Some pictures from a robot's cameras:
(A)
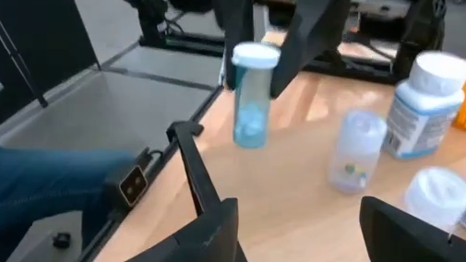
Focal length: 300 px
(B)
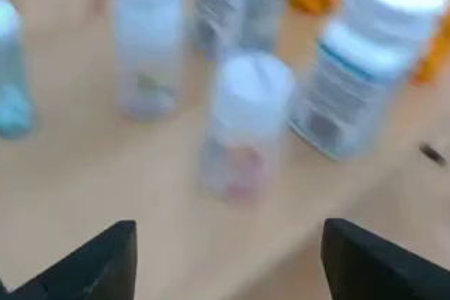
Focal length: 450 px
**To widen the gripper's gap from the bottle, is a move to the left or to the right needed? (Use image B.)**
Left

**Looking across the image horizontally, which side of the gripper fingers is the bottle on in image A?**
Right

